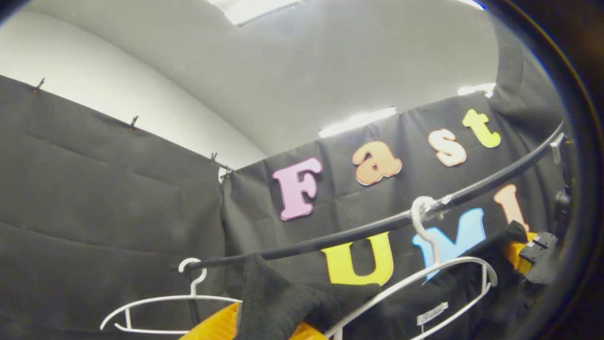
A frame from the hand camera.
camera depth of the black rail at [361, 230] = 10.3 in
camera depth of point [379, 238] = 33.0 in
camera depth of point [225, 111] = 95.4 in
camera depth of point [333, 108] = 104.5 in
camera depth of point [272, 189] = 46.9 in
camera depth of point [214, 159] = 56.2 in
